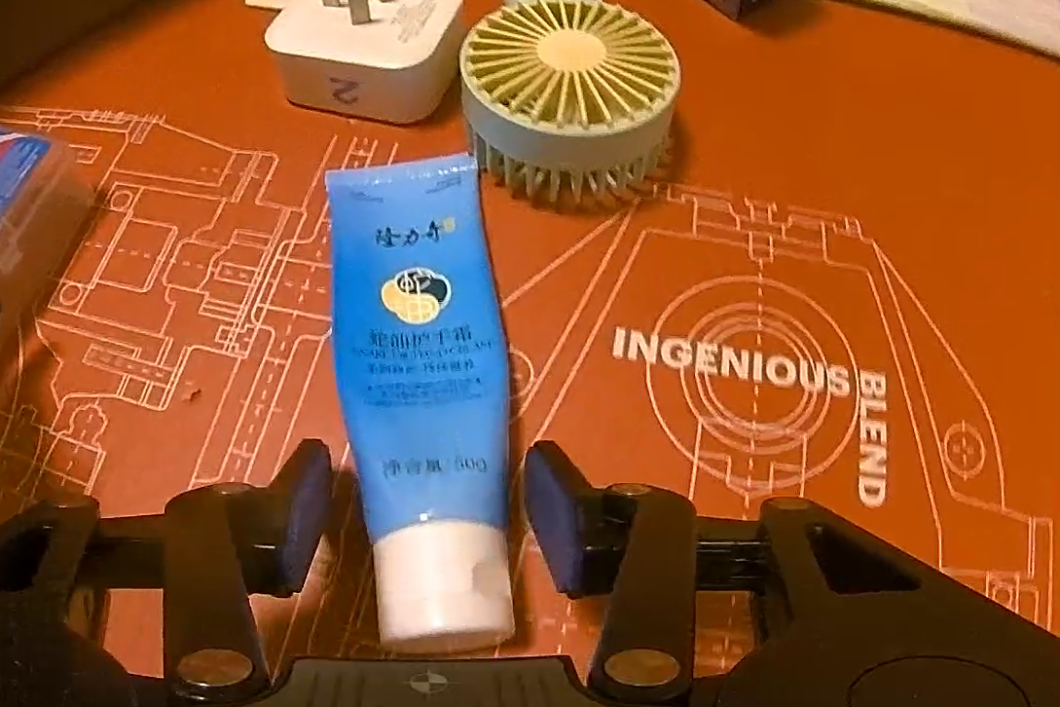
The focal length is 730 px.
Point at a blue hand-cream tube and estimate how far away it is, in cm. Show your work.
Position in the image: (420, 358)
Edge pixels: (343, 418), (508, 397)
Apparent size = √((508 − 343)² + (418 − 397)²) = 166 px
Actual size ≈ 3.4 cm
Depth = focal length × actual size / apparent size = 730 × 3.4 / 166 = 15.0 cm
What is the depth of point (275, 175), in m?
0.23
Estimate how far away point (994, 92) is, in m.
0.22
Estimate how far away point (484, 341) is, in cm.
16.2
